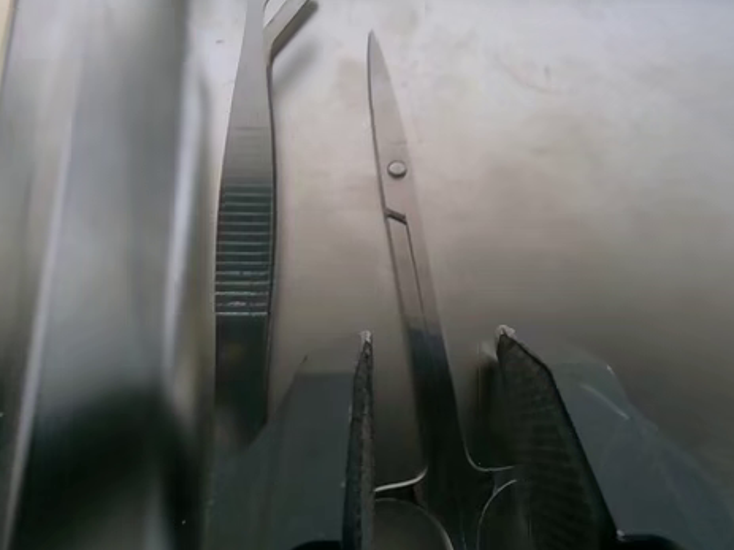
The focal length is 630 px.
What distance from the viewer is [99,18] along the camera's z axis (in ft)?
0.366

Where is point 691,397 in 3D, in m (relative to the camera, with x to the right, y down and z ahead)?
(0.057, 0.021, 0.107)

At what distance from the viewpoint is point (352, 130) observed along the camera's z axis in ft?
0.420

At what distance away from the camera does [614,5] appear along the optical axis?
14.3 centimetres

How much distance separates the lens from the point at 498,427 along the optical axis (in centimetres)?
10.2

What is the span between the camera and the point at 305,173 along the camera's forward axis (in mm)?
123

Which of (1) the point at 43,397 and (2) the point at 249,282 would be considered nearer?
(1) the point at 43,397

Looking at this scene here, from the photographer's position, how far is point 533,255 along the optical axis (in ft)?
0.387

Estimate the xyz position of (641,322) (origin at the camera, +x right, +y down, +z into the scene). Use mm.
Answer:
(50, 9, 113)

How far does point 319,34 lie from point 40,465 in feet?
0.333

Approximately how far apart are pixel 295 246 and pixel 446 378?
0.037 m

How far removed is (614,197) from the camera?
124 millimetres

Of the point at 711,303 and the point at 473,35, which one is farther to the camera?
the point at 473,35

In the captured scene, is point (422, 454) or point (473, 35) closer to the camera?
point (422, 454)

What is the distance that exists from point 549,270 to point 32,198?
0.288 ft

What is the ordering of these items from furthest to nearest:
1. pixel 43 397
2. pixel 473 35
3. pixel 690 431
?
pixel 473 35 → pixel 690 431 → pixel 43 397

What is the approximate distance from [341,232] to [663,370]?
0.063 m

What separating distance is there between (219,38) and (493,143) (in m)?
0.062

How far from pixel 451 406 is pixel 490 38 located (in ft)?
0.274

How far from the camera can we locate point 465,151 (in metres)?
0.127

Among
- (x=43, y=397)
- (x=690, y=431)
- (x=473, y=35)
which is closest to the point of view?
(x=43, y=397)

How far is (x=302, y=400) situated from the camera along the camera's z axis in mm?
75

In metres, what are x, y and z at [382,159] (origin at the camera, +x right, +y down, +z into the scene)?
(0.003, -0.023, 0.125)
